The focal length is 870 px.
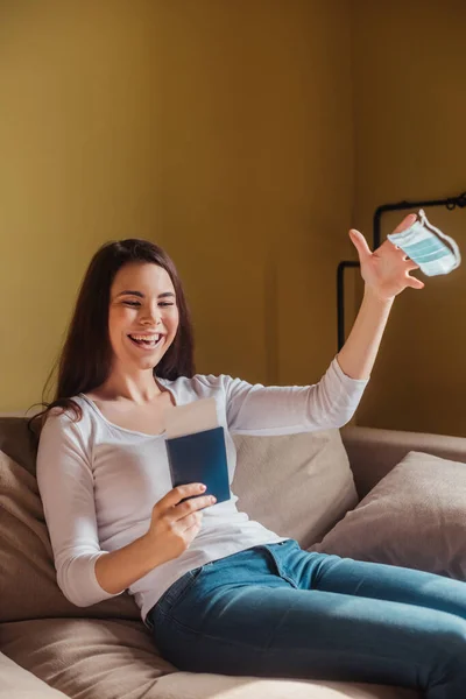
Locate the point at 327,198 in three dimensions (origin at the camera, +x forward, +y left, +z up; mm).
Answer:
(3326, -362, 575)

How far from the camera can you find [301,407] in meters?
1.87

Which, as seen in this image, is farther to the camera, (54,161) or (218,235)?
(218,235)

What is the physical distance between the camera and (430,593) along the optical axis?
1592mm

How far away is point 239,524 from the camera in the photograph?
1.74 m

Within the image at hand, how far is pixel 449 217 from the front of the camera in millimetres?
3133

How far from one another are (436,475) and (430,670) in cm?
80

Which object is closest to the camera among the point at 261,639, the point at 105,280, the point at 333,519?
the point at 261,639

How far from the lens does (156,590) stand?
5.32ft

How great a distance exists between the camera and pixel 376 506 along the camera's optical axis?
210 cm

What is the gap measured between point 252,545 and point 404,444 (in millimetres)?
856

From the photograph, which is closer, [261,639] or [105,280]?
[261,639]

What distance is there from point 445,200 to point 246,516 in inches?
68.5

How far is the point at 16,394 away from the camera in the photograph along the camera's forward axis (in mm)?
2301

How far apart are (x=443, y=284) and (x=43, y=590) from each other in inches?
77.9

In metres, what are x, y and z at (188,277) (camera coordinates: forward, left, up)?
(2.76, 0.14, 0.23)

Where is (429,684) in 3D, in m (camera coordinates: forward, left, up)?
(1.38, -0.31, -0.53)

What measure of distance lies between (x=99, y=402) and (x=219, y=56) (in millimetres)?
1515

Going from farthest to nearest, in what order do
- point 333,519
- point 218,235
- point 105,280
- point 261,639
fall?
1. point 218,235
2. point 333,519
3. point 105,280
4. point 261,639

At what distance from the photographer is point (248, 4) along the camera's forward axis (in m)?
2.96

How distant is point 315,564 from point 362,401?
1.75m

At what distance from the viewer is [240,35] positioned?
2930mm
